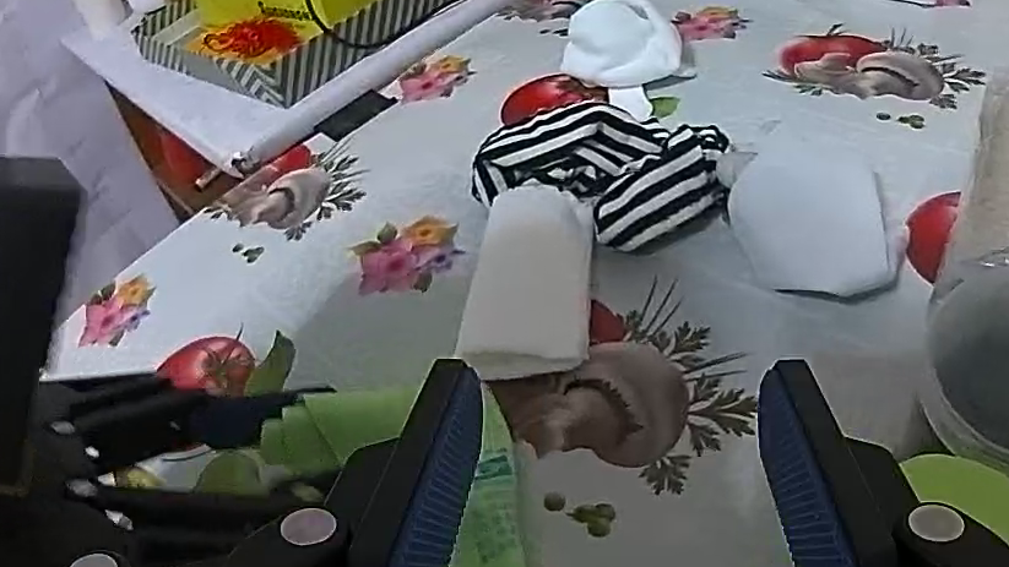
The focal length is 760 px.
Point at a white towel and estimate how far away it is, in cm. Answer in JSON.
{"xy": [526, 322], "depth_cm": 27.3}
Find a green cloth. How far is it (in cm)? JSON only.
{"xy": [321, 428], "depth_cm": 23.6}
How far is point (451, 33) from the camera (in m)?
0.564
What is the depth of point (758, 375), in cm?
25.9
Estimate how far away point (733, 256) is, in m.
0.309
